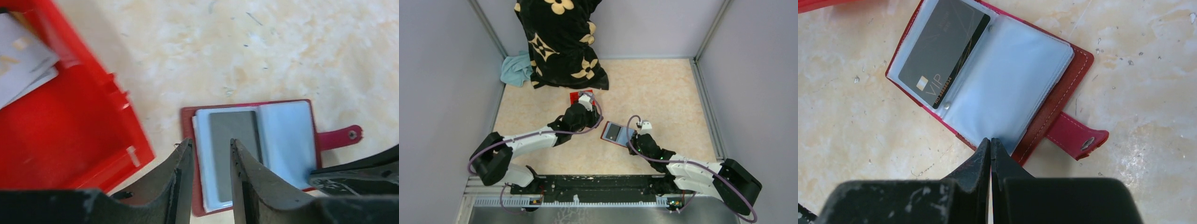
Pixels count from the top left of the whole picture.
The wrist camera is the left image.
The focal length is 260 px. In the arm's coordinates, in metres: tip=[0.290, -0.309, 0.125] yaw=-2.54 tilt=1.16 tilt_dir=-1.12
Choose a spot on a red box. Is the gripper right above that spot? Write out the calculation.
Red box: at (70, 135)
Where the gripper would land: (174, 160)
Error right in the image ≈ -0.090 m
Error up in the image ≈ 0.018 m
Image right, in the arm's axes = (cos(yaw), sin(yaw)) = (cos(-2.54), sin(-2.54)) = (-0.824, -0.566)
Image up, in the arm's axes = (-sin(yaw), cos(yaw)) = (0.566, -0.824)
Move = error right × image right + error up × image up = -0.090 × (-0.824, -0.566) + 0.018 × (0.566, -0.824) = (0.084, 0.036) m
New position = tip + move = (0.290, -0.309) + (0.084, 0.036) = (0.374, -0.273) m
Distance to move = √(0.084² + 0.036²) = 0.091 m
Lined up (within 0.02 m)? 0.091 ≥ 0.02, so no
